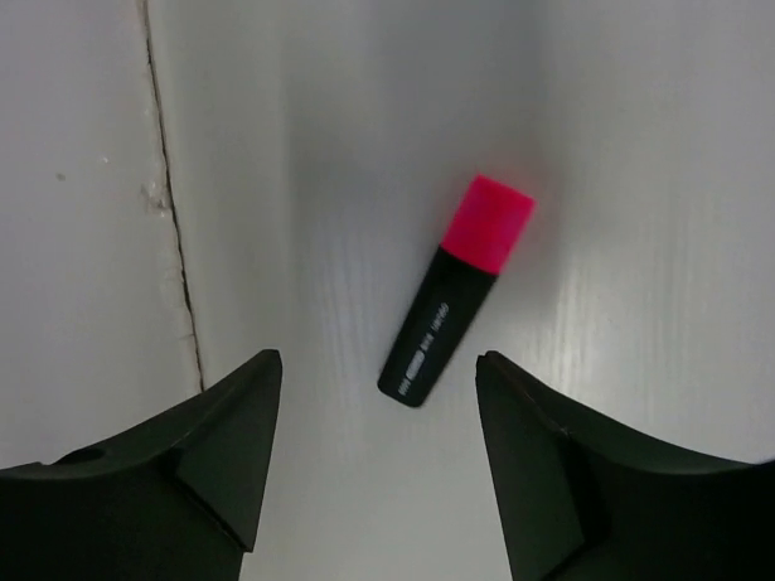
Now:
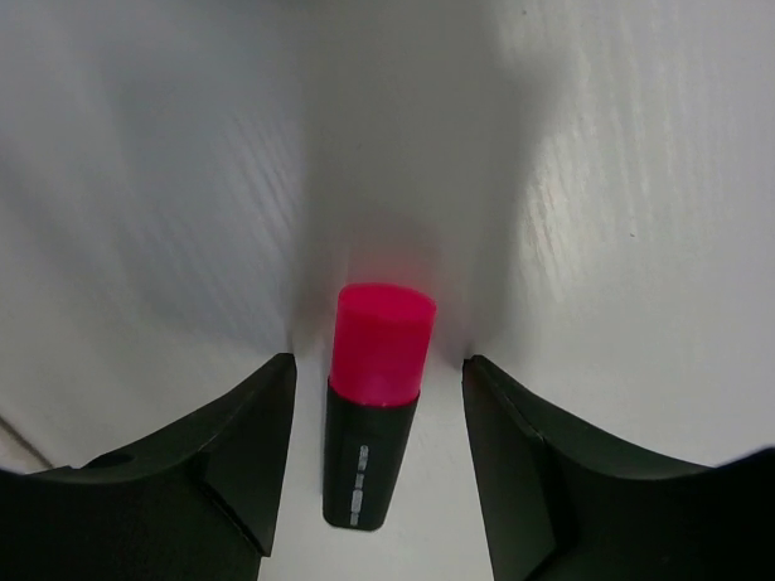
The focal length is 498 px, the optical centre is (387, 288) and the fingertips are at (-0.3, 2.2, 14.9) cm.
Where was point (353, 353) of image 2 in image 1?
[471, 219]
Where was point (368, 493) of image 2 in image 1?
[429, 359]
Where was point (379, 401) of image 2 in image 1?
[476, 262]
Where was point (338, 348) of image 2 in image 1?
[458, 217]
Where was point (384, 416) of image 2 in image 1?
[473, 281]
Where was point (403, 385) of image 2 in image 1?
[496, 256]
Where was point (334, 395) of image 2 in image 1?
[442, 253]
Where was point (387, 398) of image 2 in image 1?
[481, 262]
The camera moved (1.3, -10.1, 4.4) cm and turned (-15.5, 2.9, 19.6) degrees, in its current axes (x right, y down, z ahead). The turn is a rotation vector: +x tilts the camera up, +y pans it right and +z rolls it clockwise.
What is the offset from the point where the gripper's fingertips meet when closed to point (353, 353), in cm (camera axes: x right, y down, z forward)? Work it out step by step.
Match in image 1: (471, 219)
Lens distortion: small
Without the rotation = (471, 219) rotated by (15.5, -2.9, -19.6) degrees = (397, 53)
Disparity in y = 53 - 353 = -300 px
Pixels from centre = 53 - 288 = -235 px
Depth = (focal length · move down - pixels from centre · move ahead) / disparity = (498 · (-10.1) - (-235) · 4.4) / (-300) = (-5029.8 - (-1034)) / (-300) = -3995.8 / (-300) = 13.3 cm
Right of the camera = (x - centre x) · depth / focal length = (353 - 387) · 13.3 / 498 = -0.9 cm
Down from the camera = (y - centre y) · depth / focal length = (353 - 288) · 13.3 / 498 = 1.7 cm
Offset = (right, down, depth) - fingertips = (-0.9, 1.7, 13.3) - (-0.3, 2.2, 14.9) = (-0.6, -0.5, -1.6) cm
Between the fingers? maybe
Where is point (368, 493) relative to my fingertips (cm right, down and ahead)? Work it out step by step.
Match in image 1: (429, 359)
Lens distortion: small
Without the rotation = (429, 359) rotated by (15.5, -2.9, -19.6) degrees = (402, 212)
Disparity in y = 212 - 493 = -281 px
Pixels from centre = 212 - 288 = -76 px
Depth = (focal length · move down - pixels from centre · move ahead) / disparity = (498 · (-10.1) - (-76) · 4.4) / (-281) = (-5029.8 - (-334.4)) / (-281) = -4695.4 / (-281) = 16.7 cm
Right of the camera = (x - centre x) · depth / focal length = (368 - 387) · 16.7 / 498 = -0.6 cm
Down from the camera = (y - centre y) · depth / focal length = (493 - 288) · 16.7 / 498 = 6.9 cm
Offset = (right, down, depth) - fingertips = (-0.6, 6.9, 16.7) - (-0.3, 2.2, 14.9) = (-0.3, 4.7, 1.8) cm
Between the fingers? no
